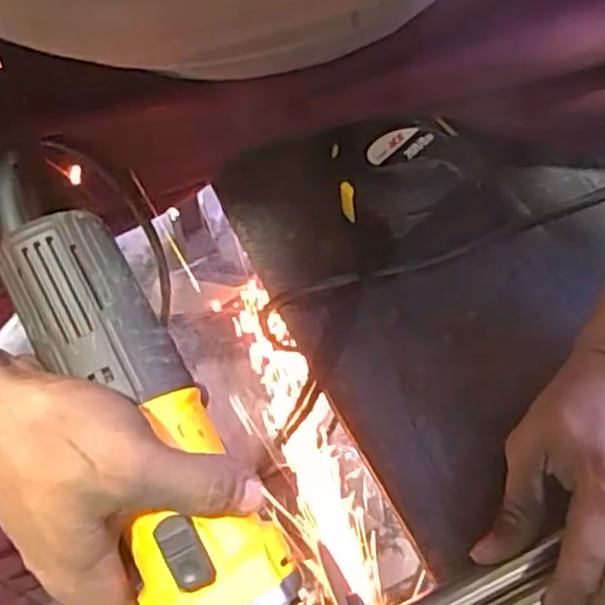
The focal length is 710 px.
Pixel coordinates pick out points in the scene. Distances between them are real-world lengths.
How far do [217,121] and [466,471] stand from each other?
238 mm

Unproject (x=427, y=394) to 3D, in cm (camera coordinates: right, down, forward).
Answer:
(7.7, 5.6, 41.6)

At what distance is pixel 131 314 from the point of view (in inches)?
13.73

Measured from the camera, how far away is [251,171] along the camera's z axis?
483mm

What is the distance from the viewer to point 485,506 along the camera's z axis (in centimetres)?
37.2

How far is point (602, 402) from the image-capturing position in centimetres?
33.1

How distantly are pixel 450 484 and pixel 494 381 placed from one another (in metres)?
0.068

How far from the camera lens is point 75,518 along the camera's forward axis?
29.6 cm

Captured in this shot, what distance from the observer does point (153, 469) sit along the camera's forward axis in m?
0.291

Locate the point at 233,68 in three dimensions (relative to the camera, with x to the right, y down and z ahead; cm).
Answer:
(-3.0, -11.3, 36.9)

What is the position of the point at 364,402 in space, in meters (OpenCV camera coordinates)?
(0.040, 0.061, 0.418)

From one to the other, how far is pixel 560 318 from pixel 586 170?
115 mm

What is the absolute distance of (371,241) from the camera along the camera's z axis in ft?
1.460

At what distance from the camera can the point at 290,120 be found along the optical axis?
1.368ft

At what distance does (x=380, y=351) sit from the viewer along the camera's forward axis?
43.8 centimetres
